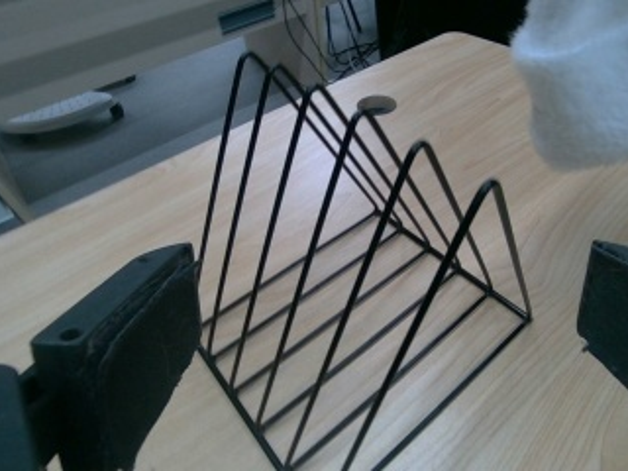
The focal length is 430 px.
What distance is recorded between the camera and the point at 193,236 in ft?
1.295

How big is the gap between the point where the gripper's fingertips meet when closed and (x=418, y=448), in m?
0.184

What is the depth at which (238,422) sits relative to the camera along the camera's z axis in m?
0.272

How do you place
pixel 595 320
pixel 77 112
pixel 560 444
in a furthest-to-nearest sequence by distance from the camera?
pixel 77 112, pixel 560 444, pixel 595 320

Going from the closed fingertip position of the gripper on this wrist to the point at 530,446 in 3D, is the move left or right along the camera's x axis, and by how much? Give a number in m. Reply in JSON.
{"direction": "right", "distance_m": 0.109}

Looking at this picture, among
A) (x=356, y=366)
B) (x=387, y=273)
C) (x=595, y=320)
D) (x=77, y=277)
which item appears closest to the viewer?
(x=595, y=320)

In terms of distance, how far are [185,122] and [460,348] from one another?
1653 millimetres

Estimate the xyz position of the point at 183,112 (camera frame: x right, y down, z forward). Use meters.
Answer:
(-0.531, -0.503, 1.782)

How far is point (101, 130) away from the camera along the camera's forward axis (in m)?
1.754

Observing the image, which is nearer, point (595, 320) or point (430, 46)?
point (595, 320)

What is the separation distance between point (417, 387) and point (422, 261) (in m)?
0.107

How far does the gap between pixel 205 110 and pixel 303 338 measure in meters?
1.639

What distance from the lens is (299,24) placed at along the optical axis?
5.468 feet

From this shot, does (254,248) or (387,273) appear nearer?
(387,273)

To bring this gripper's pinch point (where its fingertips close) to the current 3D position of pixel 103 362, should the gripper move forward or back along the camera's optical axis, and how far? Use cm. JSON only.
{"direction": "back", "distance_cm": 5.1}

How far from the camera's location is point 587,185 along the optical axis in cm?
38.3

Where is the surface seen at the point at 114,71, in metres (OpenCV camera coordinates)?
(-0.586, -0.485, 1.295)

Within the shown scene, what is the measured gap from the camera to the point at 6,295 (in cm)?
37.0

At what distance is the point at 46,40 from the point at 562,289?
1.343 meters

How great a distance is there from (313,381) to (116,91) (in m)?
2.058

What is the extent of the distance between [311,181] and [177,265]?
35.4 cm

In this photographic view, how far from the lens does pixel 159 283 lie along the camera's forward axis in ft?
0.257

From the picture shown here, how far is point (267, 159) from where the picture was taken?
0.466m

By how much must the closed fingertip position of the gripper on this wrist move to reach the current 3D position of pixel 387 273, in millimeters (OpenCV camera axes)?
(42, 23, 226)

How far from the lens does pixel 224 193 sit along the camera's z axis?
17.09 inches

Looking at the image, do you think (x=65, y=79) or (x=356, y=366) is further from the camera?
(x=65, y=79)

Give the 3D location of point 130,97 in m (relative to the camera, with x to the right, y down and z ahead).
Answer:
(-0.805, -0.611, 1.928)
